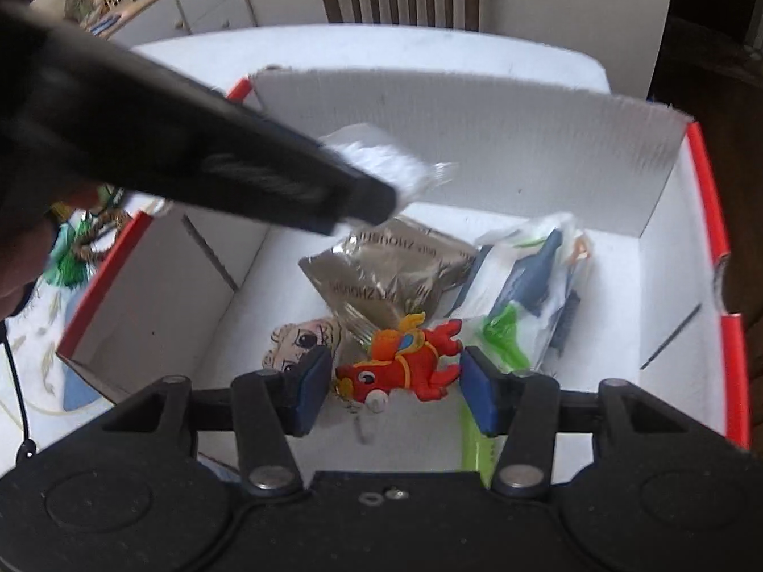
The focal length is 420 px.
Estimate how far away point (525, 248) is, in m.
0.232
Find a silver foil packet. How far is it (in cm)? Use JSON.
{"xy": [393, 270], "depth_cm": 23.6}
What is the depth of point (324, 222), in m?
0.099
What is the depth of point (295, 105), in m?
0.265
